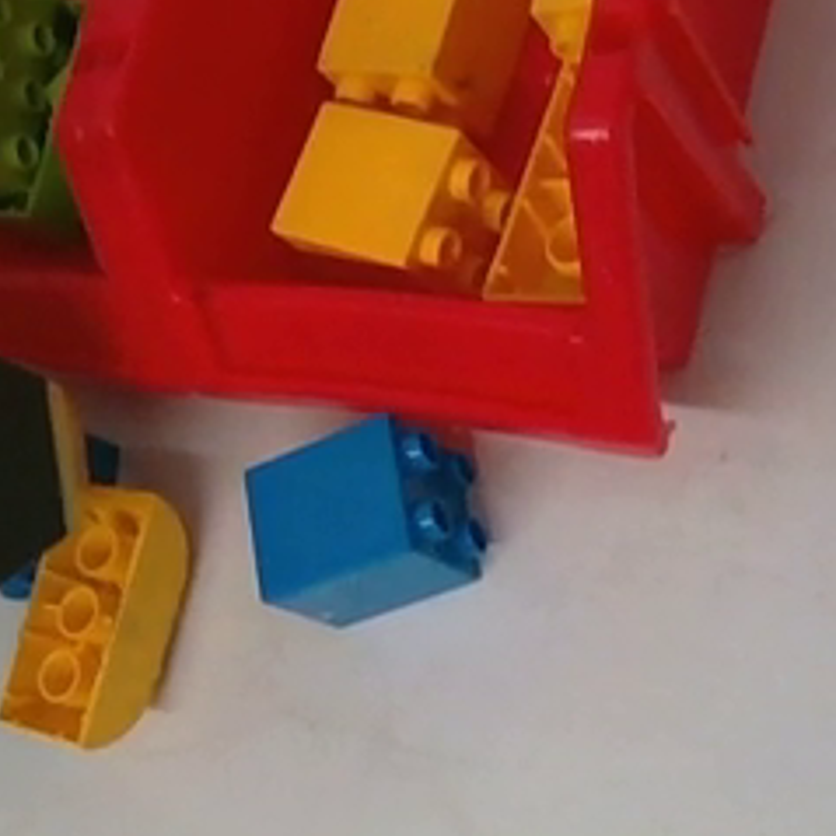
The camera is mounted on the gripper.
Does the blue lego at (x=365, y=522) measure less than 3 inches from side to side? Answer: yes
Need depth of the red tray at (x=162, y=99) from the camera. Give it in inches. Answer: 11.2 inches
Straight-line distance, the red tray at (x=162, y=99) to the blue lego at (x=365, y=522) (inches)? Answer: 3.8 inches
What distance separates the blue lego at (x=365, y=522) from the camera (inches)? Answer: 11.3 inches
